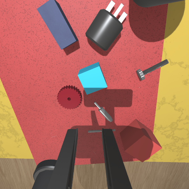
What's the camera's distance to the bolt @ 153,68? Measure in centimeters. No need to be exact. 21 centimeters
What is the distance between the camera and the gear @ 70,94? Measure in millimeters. 224 millimeters
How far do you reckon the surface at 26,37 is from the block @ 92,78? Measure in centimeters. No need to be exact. 12 centimeters
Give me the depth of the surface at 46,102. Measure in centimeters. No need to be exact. 25 centimeters
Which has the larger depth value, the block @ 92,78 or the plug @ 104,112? the plug
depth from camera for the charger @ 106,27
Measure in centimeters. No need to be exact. 16 centimeters
